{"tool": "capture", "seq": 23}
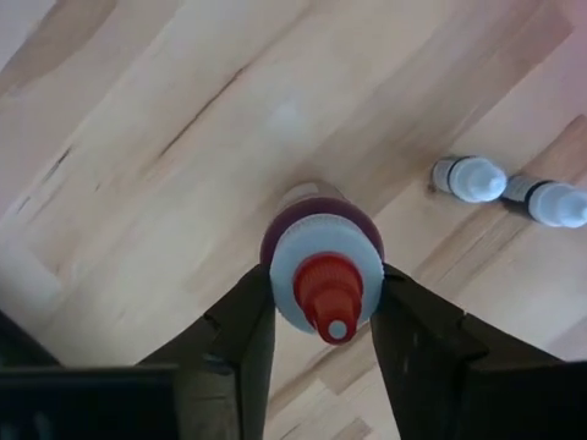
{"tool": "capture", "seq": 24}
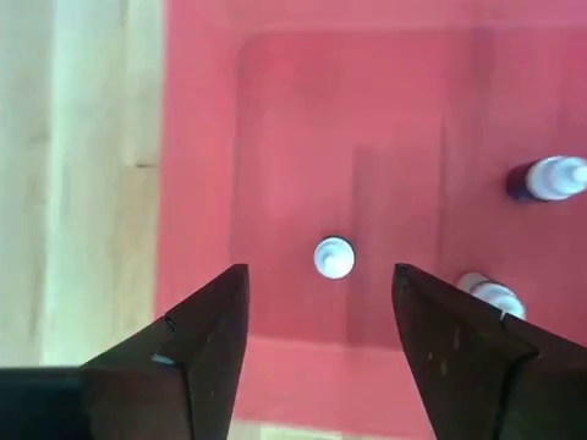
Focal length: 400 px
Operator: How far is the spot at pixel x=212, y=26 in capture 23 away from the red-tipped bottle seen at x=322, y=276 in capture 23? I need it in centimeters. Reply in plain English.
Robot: Straight line: 14.6 centimeters.
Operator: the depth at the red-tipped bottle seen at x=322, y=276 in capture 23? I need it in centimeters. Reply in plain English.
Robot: It's about 8.7 centimeters away.
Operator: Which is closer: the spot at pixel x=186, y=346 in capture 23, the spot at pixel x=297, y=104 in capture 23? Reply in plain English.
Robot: Looks like the spot at pixel x=186, y=346 in capture 23.
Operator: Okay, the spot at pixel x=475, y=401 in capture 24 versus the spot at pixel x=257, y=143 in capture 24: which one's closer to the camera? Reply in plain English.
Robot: It looks like the spot at pixel x=475, y=401 in capture 24 is nearer.
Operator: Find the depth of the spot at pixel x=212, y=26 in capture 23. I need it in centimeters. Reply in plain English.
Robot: Maybe 18.2 centimeters.
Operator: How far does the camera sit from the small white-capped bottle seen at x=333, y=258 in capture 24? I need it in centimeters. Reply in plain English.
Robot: About 19.6 centimeters.
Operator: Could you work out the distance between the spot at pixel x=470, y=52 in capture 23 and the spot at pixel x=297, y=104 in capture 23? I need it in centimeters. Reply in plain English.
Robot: ~8.2 centimeters
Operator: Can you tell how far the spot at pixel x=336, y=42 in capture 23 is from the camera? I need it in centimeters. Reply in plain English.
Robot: 18.1 centimeters, roughly.
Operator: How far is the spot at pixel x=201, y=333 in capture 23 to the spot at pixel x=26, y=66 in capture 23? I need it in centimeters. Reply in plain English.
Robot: Around 18.9 centimeters, point to point.
